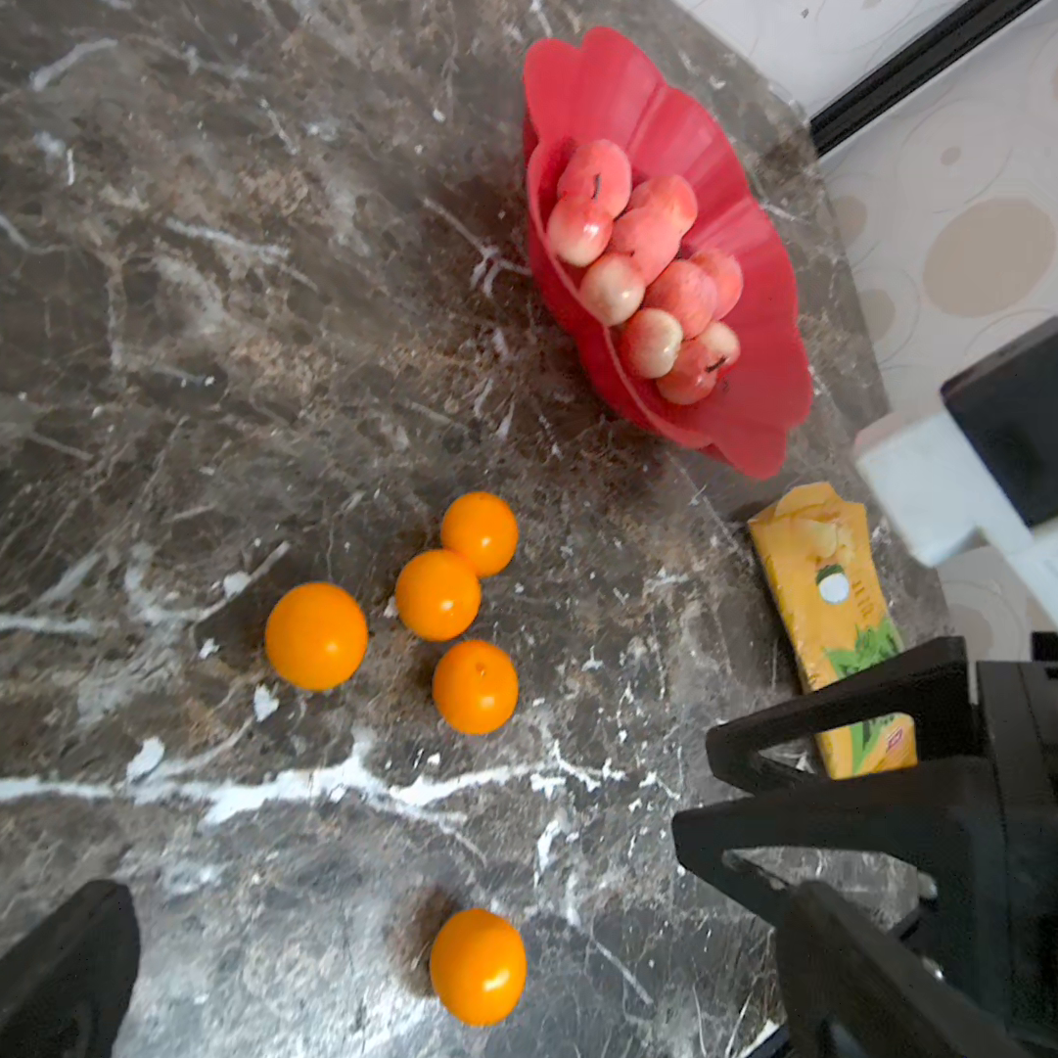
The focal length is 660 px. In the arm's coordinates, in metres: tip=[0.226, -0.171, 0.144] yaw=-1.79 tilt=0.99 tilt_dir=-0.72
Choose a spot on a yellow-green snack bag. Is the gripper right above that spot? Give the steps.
Yellow-green snack bag: at (811, 531)
Where the gripper would land: (185, 859)
Offset right in the image ~ 0.379 m
Offset up in the image ~ 0.176 m
Image right, in the arm's axes = (cos(yaw), sin(yaw)) = (cos(-1.79), sin(-1.79)) = (-0.217, -0.976)
Image up, in the arm's axes = (-sin(yaw), cos(yaw)) = (0.976, -0.217)
Move = offset right * image right + offset up * image up = 0.379 * (-0.217, -0.976) + 0.176 * (0.976, -0.217) = (0.090, -0.408) m
New position = tip + move = (0.226, -0.171) + (0.090, -0.408) = (0.316, -0.579) m
Length of the move = sqrt(0.090**2 + (-0.408)**2) = 0.418 m
Lined up (within 0.02 m)? 0.418 >= 0.02, so no
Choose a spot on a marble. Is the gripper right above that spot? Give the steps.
Marble: at (35, 319)
Where the gripper would land: (185, 859)
Offset right in the image ~ -0.068 m
Offset up in the image ~ 0.150 m
Image right, in the arm's axes = (cos(yaw), sin(yaw)) = (cos(-1.79), sin(-1.79)) = (-0.217, -0.976)
Image up, in the arm's axes = (-sin(yaw), cos(yaw)) = (0.976, -0.217)
Move = offset right * image right + offset up * image up = -0.068 * (-0.217, -0.976) + 0.150 * (0.976, -0.217) = (0.161, 0.034) m
New position = tip + move = (0.226, -0.171) + (0.161, 0.034) = (0.387, -0.137) m
Length of the move = sqrt(0.161**2 + 0.034**2) = 0.165 m
Lined up (within 0.02 m)? 0.165 >= 0.02, so no
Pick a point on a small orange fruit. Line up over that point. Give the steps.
Small orange fruit: at (479, 959)
Where the gripper would land: (185, 859)
Offset right in the image ~ 0.091 m
Offset up in the image ~ -0.031 m
Image right, in the arm's axes = (cos(yaw), sin(yaw)) = (cos(-1.79), sin(-1.79)) = (-0.217, -0.976)
Image up, in the arm's axes = (-sin(yaw), cos(yaw)) = (0.976, -0.217)
Move = offset right * image right + offset up * image up = 0.091 * (-0.217, -0.976) + (-0.031) * (0.976, -0.217) = (-0.050, -0.082) m
New position = tip + move = (0.226, -0.171) + (-0.050, -0.082) = (0.176, -0.253) m
Length of the move = sqrt((-0.050)**2 + (-0.082)**2) = 0.096 m
Lined up already (within 0.02 m)? 0.096 >= 0.02, so no
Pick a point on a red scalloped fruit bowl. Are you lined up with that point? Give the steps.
Red scalloped fruit bowl: at (596, 91)
Where the gripper would land: (185, 859)
Offset right in the image ~ 0.167 m
Offset up in the image ~ 0.380 m
Image right, in the arm's axes = (cos(yaw), sin(yaw)) = (cos(-1.79), sin(-1.79)) = (-0.217, -0.976)
Image up, in the arm's axes = (-sin(yaw), cos(yaw)) = (0.976, -0.217)
Move = offset right * image right + offset up * image up = 0.167 * (-0.217, -0.976) + 0.380 * (0.976, -0.217) = (0.335, -0.245) m
New position = tip + move = (0.226, -0.171) + (0.335, -0.245) = (0.561, -0.416) m
Length of the move = sqrt(0.335**2 + (-0.245)**2) = 0.415 m
Lined up (within 0.02 m)? 0.415 >= 0.02, so no
